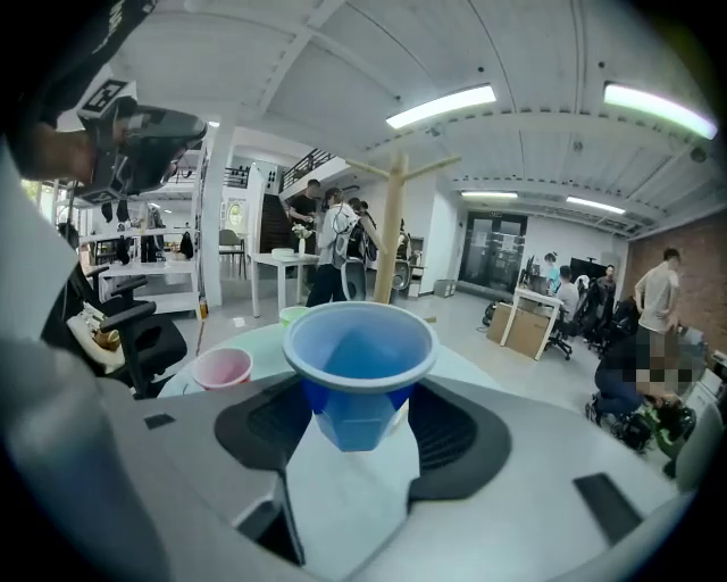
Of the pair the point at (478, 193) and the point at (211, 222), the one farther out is the point at (478, 193).
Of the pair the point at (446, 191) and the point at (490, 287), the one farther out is the point at (490, 287).
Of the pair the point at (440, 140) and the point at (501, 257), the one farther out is the point at (501, 257).
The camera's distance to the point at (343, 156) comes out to 2.8 metres.
